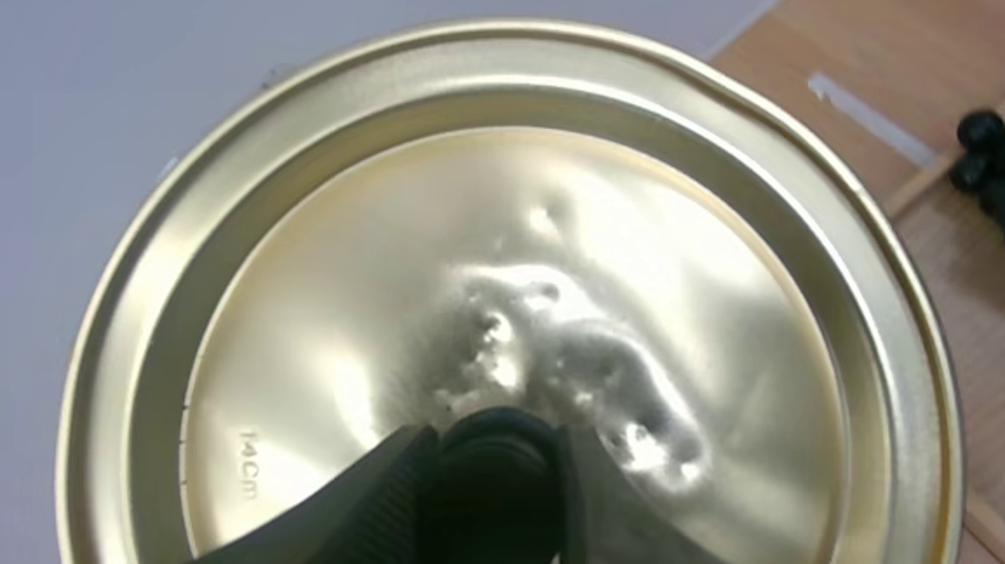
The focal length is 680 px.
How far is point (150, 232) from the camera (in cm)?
13.8
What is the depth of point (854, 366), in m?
0.137
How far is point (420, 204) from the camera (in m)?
0.148
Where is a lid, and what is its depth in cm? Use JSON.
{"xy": [551, 220], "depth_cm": 14.7}
